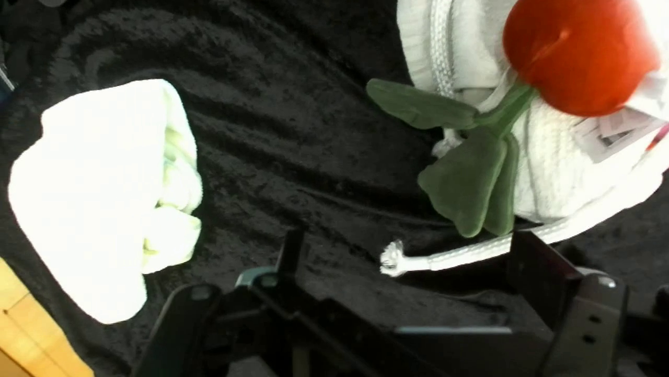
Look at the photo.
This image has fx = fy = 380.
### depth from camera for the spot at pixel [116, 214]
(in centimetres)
30

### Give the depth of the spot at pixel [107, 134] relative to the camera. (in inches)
12

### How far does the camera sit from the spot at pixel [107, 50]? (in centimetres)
33

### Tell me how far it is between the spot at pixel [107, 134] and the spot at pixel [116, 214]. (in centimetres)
6

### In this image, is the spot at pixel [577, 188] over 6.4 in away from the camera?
Yes.

